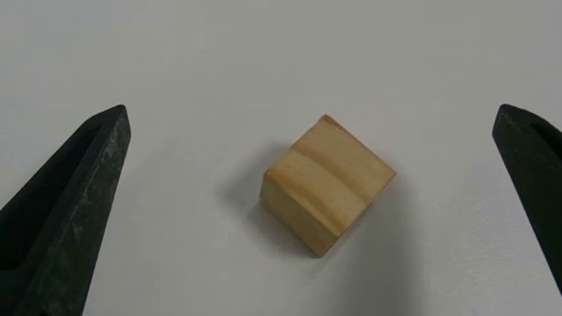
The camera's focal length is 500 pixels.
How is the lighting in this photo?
Somewhat dim, with soft shadows
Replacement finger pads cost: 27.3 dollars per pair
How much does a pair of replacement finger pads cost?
27.3 dollars
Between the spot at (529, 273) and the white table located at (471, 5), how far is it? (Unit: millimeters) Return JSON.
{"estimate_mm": 100}
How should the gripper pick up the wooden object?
Line the fingers up with two opposite flat sides and close them gently.
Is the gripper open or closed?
The gripper is open, with its two fingers spread well apart.
